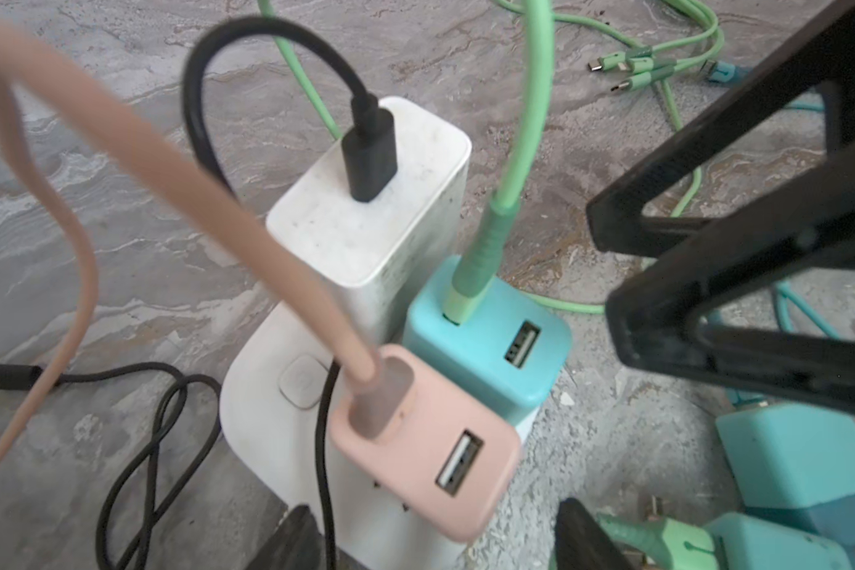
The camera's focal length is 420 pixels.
Suppose the white socket gets towed away from the teal plug at <489, 347>. Which side of the white socket is at the front, left or right?
=> left
Moving straight at a fixed speed, which of the white socket or the pink plug at <426, 456> would take the camera more seconds to touch?
=> the white socket
Of the pink plug at <426, 456> and the white socket, is the pink plug at <426, 456> the one that isn't nearer the camera?
=> no
Copying the photo's arrangement of the teal plug at <489, 347> and the white socket onto a shelf, which side would the teal plug at <489, 347> occupy, right or left?
=> right
Calling sorted(objects, key=lambda o: o.y) on pixel coordinates with y pointing down, which is first, the white charger or the pink plug at <426, 456>?
=> the white charger
